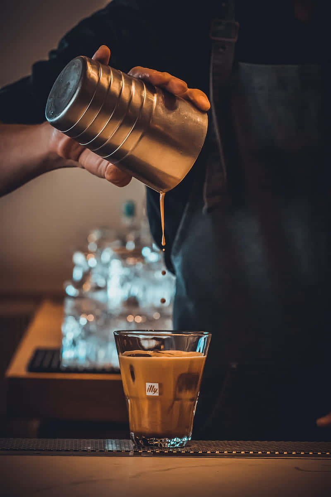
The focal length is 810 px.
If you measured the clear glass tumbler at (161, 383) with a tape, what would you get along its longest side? ~95 mm
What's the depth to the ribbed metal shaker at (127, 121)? ~674 mm
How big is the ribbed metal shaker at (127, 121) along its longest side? ~134 mm
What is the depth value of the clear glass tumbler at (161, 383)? ~668 mm
